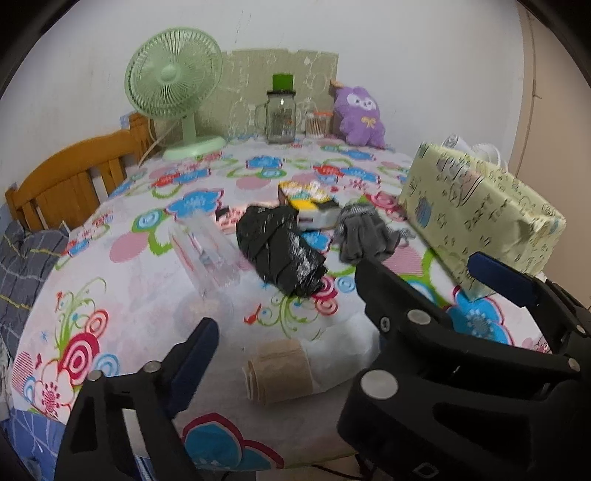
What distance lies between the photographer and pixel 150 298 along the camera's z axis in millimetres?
160

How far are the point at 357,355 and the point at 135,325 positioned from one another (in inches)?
6.38

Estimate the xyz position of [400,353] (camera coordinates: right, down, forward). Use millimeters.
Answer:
(24, 22, 47)

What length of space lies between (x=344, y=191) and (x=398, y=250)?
13.6 centimetres

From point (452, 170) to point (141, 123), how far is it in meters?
0.727

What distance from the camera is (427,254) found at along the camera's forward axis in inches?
8.39

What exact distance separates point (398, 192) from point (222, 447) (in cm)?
37.2

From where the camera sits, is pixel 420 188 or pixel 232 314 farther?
pixel 420 188

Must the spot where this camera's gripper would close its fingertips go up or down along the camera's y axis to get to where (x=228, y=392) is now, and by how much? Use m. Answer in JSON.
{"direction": "down", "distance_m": 0.043}

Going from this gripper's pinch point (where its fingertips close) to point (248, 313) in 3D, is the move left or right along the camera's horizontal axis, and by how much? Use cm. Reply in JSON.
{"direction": "left", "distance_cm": 3.5}

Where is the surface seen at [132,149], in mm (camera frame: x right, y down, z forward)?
(-502, -331, 495)

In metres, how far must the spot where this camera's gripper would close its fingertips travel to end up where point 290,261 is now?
0.048

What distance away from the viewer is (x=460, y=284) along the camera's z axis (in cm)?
17.5

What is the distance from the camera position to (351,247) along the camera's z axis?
0.614 feet

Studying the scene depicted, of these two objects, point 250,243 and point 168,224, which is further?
point 168,224

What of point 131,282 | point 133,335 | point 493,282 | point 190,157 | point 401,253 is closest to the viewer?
point 493,282

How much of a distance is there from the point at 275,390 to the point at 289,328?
0.048 m

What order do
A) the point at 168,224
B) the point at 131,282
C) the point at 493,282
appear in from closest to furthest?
1. the point at 493,282
2. the point at 131,282
3. the point at 168,224

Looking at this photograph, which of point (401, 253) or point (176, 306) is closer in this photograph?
point (176, 306)

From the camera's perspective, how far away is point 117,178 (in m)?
0.539

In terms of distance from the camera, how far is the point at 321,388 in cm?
11.5

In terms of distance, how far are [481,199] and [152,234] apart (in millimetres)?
331

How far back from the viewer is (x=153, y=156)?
50.9 cm

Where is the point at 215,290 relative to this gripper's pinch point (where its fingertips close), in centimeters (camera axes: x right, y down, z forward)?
(-6.4, -1.0, 4.0)

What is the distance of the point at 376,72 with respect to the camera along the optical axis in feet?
1.689

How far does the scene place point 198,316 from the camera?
15.1 centimetres

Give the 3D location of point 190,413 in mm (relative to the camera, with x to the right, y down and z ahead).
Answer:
(-62, 89, 98)
